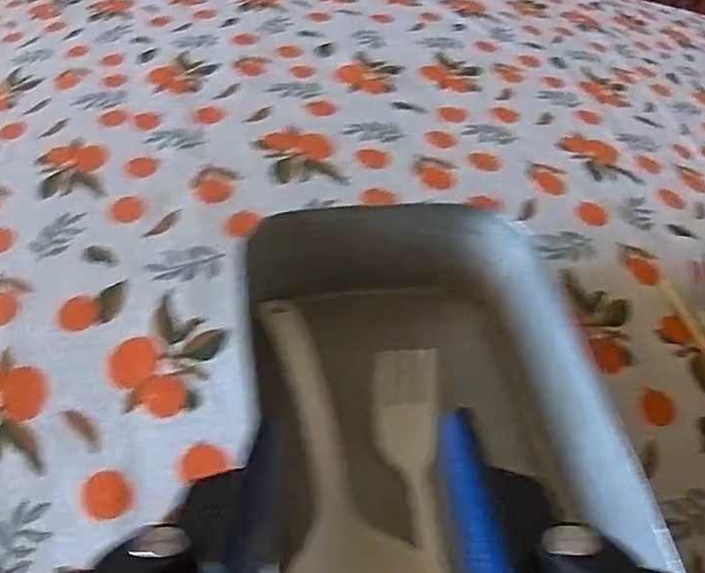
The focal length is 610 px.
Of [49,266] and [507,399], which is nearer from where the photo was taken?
[507,399]

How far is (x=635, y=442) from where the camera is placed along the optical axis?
248 millimetres

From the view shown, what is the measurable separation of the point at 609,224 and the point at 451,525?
222 millimetres

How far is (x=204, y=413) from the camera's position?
0.241 m

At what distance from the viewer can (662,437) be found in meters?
0.250

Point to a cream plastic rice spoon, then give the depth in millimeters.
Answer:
[338,551], 195 millimeters

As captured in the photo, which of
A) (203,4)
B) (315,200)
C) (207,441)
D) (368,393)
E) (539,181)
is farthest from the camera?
(203,4)

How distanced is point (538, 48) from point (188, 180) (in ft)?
1.157

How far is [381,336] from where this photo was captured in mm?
272

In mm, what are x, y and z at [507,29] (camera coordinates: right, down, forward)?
(147, -245, 529)

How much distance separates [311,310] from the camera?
27.7 cm

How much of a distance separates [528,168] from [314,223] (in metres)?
0.189

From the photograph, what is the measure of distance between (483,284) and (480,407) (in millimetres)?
62

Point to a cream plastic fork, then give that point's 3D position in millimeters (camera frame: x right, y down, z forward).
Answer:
(412, 443), at (23, 61, 231)

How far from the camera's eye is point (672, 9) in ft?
2.230

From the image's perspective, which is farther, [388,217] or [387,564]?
[388,217]

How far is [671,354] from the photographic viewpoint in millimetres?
284

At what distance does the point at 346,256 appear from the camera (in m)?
0.267

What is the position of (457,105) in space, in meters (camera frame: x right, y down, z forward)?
(0.075, -0.131, 0.419)
